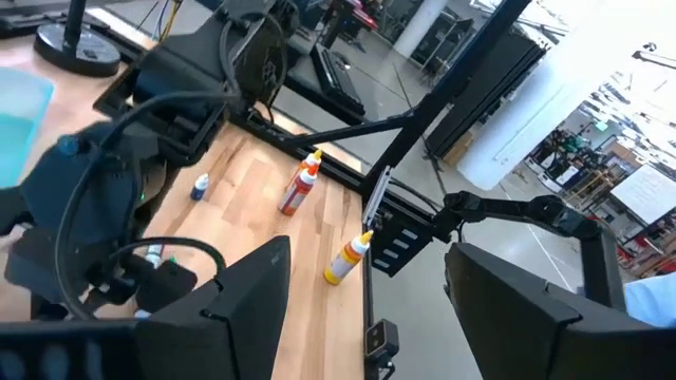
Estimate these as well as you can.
<question>What's the z-distance of the spot at (408, 287) from the camera?</question>
<answer>That's 213.5 cm.</answer>
<question>Determine whether the spot at (334, 106) is located at a distance greater than 220 cm from the camera. (Y/N)</question>
<answer>N</answer>
<question>Is the spot at (166, 212) less than 70 cm from the camera? (Y/N)</question>
<answer>Y</answer>
